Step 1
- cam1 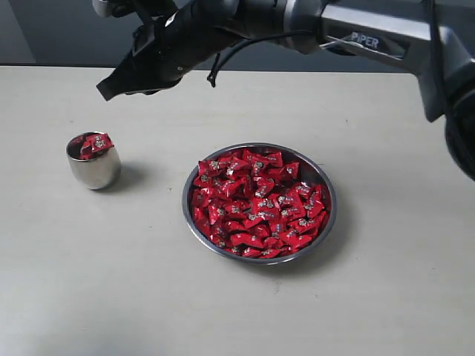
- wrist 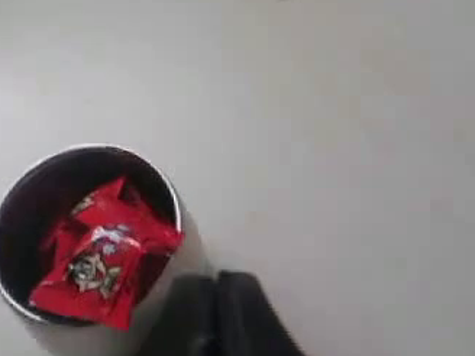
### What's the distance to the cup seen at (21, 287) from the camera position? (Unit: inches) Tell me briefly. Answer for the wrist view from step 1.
Around 10 inches.

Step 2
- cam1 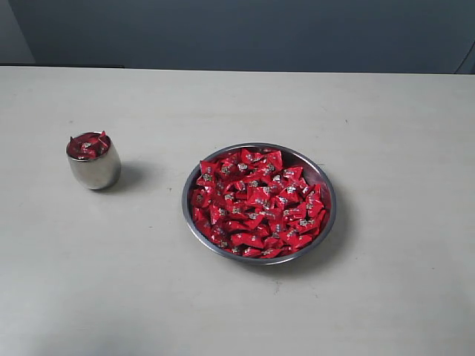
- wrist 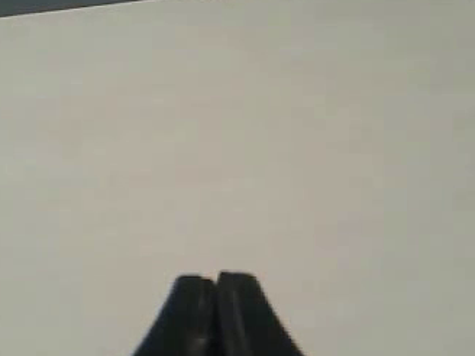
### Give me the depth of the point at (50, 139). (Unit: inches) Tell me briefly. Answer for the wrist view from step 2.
19 inches from the camera.

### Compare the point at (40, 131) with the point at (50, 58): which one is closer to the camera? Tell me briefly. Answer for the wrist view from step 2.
The point at (40, 131), by the look of it.

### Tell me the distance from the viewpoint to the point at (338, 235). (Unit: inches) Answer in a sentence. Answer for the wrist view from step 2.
It's about 16 inches away.

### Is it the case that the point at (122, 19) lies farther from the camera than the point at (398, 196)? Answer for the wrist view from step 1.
yes

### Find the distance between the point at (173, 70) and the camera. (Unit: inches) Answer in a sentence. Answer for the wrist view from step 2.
The camera is 22 inches from the point at (173, 70).

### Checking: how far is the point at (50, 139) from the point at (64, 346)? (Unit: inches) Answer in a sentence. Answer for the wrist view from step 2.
It's about 7 inches.

